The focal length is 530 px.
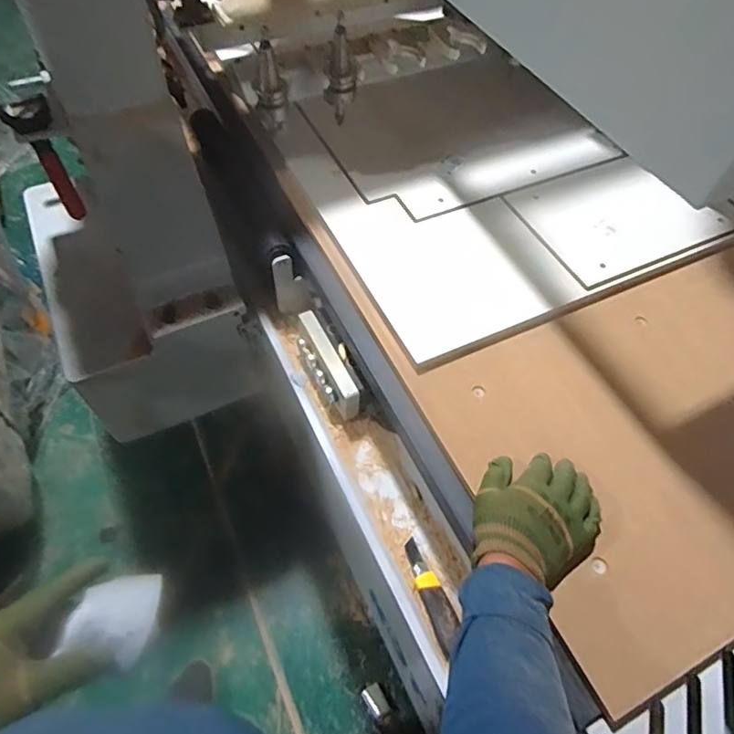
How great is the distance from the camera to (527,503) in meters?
0.554

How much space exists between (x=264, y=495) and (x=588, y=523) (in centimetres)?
114.1

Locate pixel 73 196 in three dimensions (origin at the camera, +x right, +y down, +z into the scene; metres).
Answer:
(-0.538, -0.312, 0.967)

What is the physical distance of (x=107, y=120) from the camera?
832 millimetres

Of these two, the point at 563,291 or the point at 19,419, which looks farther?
the point at 19,419

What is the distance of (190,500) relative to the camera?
157.8cm

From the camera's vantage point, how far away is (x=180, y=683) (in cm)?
125.1

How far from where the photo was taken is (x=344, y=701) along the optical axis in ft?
4.274

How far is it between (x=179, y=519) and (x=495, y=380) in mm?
1187

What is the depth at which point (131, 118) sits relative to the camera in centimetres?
83.3

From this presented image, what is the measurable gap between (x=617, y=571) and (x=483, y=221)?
21.53 inches

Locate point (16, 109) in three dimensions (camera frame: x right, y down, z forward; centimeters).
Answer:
(-57.1, -42.0, 85.8)

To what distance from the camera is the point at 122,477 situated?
1626 millimetres

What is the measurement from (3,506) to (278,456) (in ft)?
2.307

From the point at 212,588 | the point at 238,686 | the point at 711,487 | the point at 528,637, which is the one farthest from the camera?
the point at 212,588

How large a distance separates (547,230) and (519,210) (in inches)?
2.29

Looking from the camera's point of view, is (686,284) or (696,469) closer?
(696,469)

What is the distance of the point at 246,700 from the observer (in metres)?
1.283

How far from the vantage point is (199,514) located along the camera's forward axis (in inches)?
61.26

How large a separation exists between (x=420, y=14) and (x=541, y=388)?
0.813m

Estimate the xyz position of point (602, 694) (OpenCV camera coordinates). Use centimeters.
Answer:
(22.8, 31.6, 51.7)

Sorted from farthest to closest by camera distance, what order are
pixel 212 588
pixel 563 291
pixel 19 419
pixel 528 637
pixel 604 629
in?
pixel 19 419
pixel 212 588
pixel 563 291
pixel 604 629
pixel 528 637

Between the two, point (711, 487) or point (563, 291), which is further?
point (563, 291)
